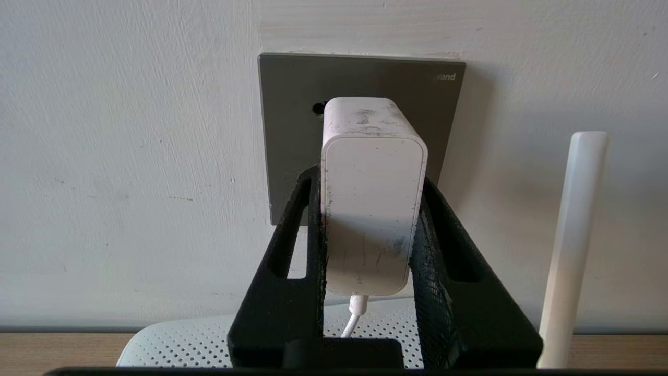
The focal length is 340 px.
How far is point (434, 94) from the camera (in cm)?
15.6
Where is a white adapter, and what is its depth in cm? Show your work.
Pixel: (372, 194)
Edge pixels: (320, 193), (420, 200)
Apparent span = √((420 - 320)² + (200 - 193)²) = 100 px
True span ≈ 2.9 cm
Distance = focal length · true span / apparent span = 340 · 2.9 / 100 = 9.9 cm
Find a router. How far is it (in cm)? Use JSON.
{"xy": [173, 347], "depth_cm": 19.9}
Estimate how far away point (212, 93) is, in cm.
15.9
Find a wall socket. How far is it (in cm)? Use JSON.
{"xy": [293, 104], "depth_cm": 15.4}
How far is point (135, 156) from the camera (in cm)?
17.4
